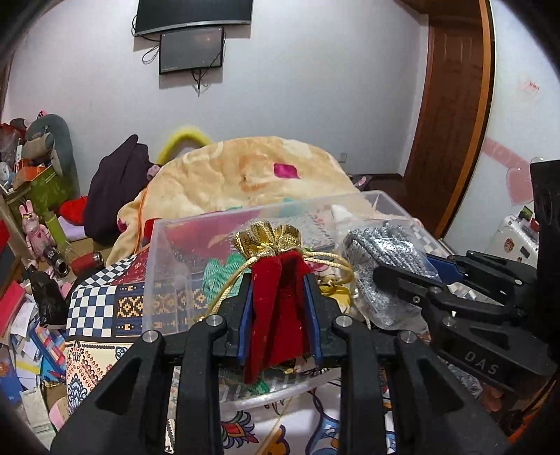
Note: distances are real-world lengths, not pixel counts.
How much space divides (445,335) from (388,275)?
0.07 meters

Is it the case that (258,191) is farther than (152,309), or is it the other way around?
(258,191)

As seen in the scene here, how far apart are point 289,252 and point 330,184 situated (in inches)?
24.92

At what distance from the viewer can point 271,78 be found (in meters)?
1.21

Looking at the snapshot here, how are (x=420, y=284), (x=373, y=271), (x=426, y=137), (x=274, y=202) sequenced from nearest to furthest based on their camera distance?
(x=420, y=284)
(x=373, y=271)
(x=274, y=202)
(x=426, y=137)

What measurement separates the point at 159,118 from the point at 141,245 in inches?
43.00

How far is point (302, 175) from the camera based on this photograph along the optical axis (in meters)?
0.72

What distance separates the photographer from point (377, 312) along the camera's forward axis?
0.418 feet

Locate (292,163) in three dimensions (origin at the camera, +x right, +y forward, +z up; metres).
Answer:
(0.041, 0.735, 0.221)

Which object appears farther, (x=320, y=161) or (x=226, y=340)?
(x=320, y=161)

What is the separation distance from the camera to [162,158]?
126.7cm

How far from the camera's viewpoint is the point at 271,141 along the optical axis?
2.451ft

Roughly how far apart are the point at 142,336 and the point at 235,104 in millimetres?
1486

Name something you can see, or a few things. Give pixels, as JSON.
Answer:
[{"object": "clear plastic bin", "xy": [182, 277]}, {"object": "red velvet pouch", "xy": [277, 308]}]

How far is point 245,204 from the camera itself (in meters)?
0.56

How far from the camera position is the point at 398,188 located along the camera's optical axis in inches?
78.85

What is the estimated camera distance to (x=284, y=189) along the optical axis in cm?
58.3

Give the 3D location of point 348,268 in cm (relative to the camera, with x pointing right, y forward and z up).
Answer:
(4.7, 14.3, -3.0)
